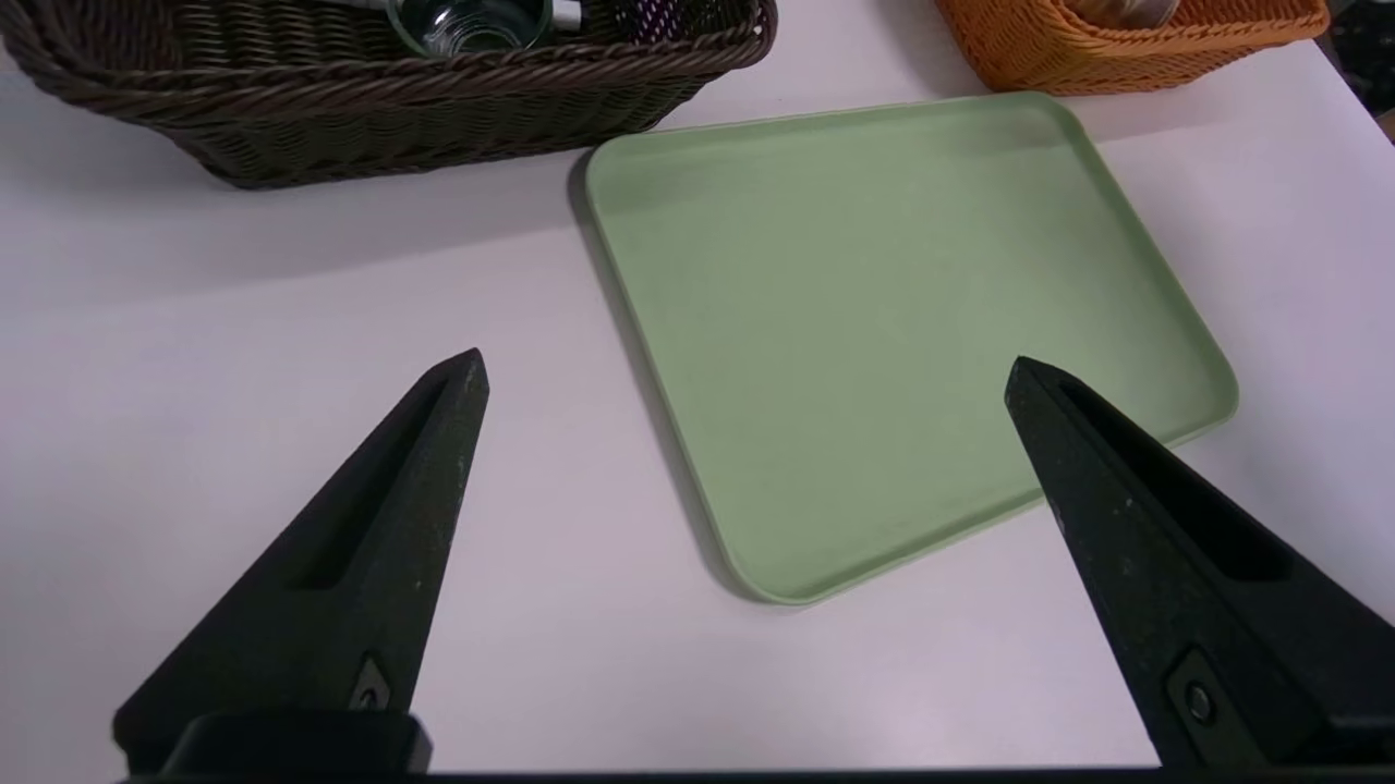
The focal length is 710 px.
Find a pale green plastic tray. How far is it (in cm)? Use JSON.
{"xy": [859, 252], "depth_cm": 42.4}
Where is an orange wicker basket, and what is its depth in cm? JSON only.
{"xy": [1033, 47], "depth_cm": 46.3}
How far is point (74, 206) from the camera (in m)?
0.315
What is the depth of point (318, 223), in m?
0.343
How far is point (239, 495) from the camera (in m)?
0.289
